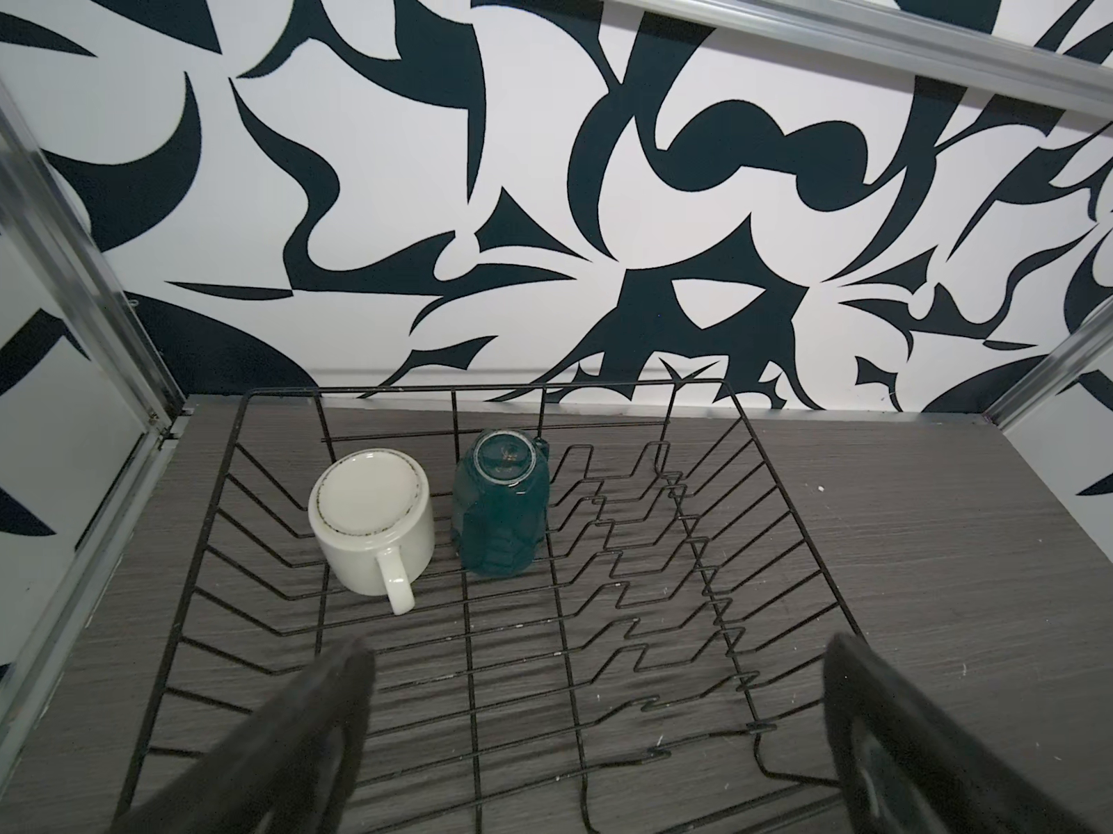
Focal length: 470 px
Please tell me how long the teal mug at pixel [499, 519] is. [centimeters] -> It measures roughly 12.3 centimeters.
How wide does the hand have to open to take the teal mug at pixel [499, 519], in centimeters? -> I'd say 7.1 centimeters.
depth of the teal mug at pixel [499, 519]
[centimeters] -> Looks like 34.7 centimeters.
